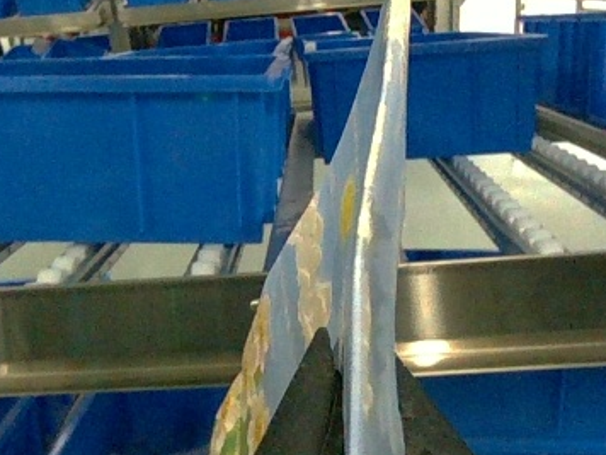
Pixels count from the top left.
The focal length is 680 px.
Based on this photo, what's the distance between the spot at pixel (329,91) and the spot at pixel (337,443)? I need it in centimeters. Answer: About 89.1 cm
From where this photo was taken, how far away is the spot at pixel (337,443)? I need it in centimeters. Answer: About 7.8 cm
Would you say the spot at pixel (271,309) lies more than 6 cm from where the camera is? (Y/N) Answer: Y
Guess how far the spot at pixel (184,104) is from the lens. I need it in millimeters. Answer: About 630 mm
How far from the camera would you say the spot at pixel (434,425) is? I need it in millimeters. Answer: About 77 mm
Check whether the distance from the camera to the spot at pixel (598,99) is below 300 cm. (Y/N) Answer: Y
